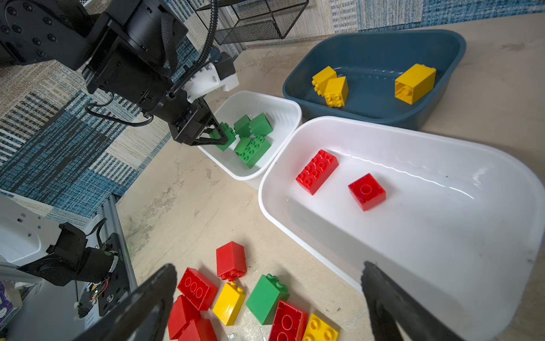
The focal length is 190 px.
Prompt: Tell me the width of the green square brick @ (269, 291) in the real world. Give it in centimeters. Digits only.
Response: 3.5

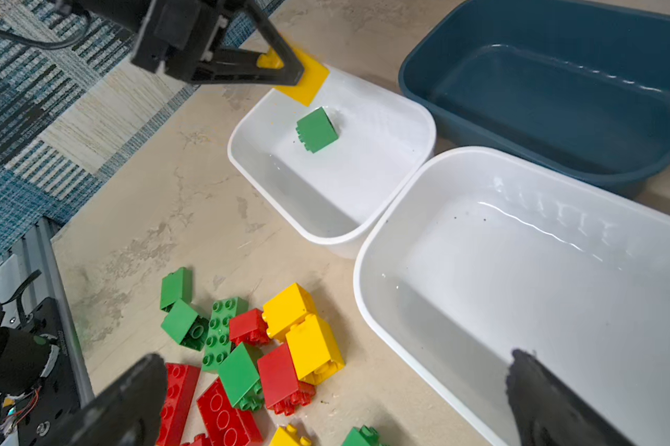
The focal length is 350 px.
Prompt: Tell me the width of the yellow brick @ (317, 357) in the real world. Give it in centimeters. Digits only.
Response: 3.9

